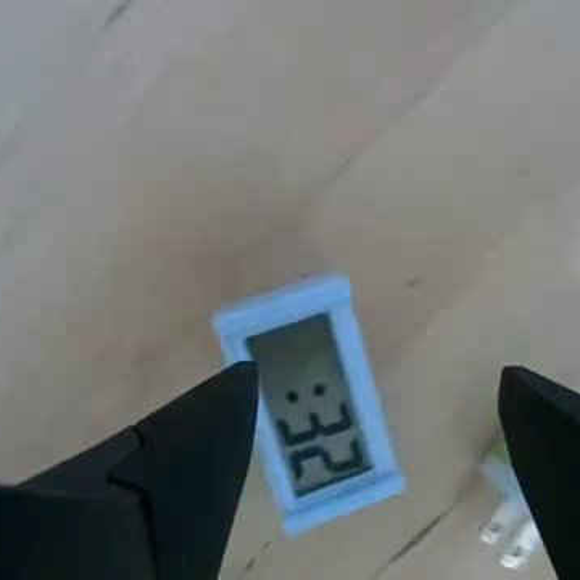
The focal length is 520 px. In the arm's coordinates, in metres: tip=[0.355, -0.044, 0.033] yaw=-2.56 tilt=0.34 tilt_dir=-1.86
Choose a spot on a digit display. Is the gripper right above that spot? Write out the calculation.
Digit display: at (303, 385)
Going straight down, the gripper lands at: (336, 353)
Error right in the image: about -0.009 m
Error up in the image: about -0.008 m
Image right, in the arm's axes = (cos(yaw), sin(yaw)) = (cos(-2.56), sin(-2.56)) = (-0.836, -0.549)
Image up, in the arm's axes = (-sin(yaw), cos(yaw)) = (0.549, -0.836)
Move = error right * image right + error up * image up = -0.009 * (-0.836, -0.549) + (-0.008) * (0.549, -0.836) = (0.003, 0.012) m
New position = tip + move = (0.355, -0.044) + (0.003, 0.012) = (0.358, -0.032) m
Distance to move = sqrt(0.003^2 + 0.012^2) = 0.012 m
Lined up (within 0.02 m)? 0.012 < 0.02, so yes
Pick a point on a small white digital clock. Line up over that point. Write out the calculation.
Small white digital clock: at (289, 329)
Going straight down, the gripper lands at: (336, 353)
Error right in the image: about -0.012 m
Error up in the image: about 0.007 m
Image right, in the arm's axes = (cos(yaw), sin(yaw)) = (cos(-2.56), sin(-2.56)) = (-0.836, -0.549)
Image up, in the arm's axes = (-sin(yaw), cos(yaw)) = (0.549, -0.836)
Move = error right * image right + error up * image up = -0.012 * (-0.836, -0.549) + 0.007 * (0.549, -0.836) = (0.014, 0.001) m
New position = tip + move = (0.355, -0.044) + (0.014, 0.001) = (0.369, -0.043) m
Distance to move = sqrt(0.014^2 + 0.001^2) = 0.014 m
Already lined up (within 0.02 m)? 0.014 < 0.02, so yes
